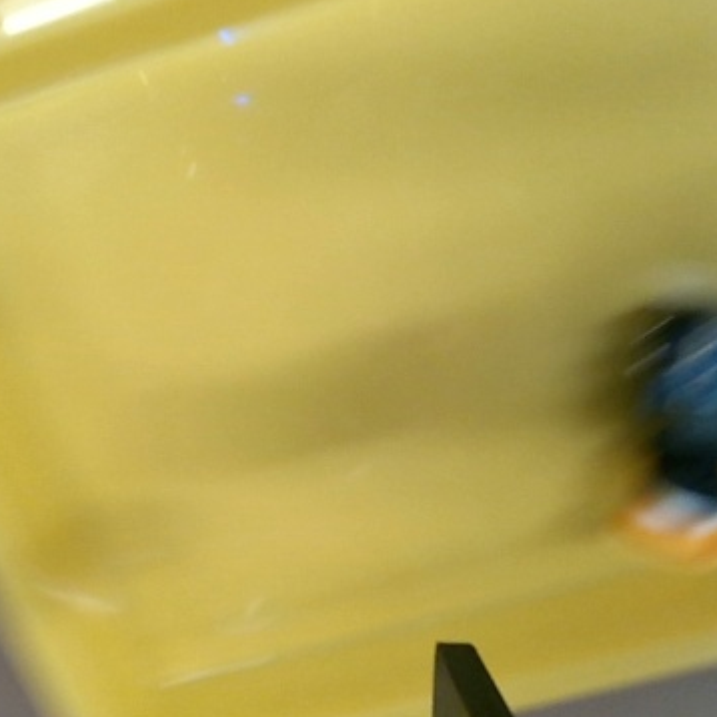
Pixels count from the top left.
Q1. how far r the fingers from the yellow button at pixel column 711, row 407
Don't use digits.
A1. Seventeen centimetres.

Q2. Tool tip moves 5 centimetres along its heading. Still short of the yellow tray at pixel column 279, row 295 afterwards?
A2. Yes.

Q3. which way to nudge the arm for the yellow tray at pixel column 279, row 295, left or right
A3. Right.

